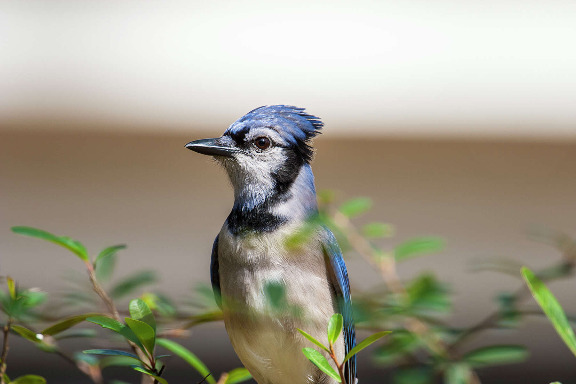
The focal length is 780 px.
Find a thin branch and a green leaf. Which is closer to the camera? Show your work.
Thin branch: at (390, 281), depth ≈ 42.6 cm
Green leaf: at (55, 240), depth ≈ 32.0 cm
Comparison: 32.0 < 42.6
Answer: green leaf
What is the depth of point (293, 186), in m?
0.416
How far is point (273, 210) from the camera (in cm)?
40.6
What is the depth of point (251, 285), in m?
0.386
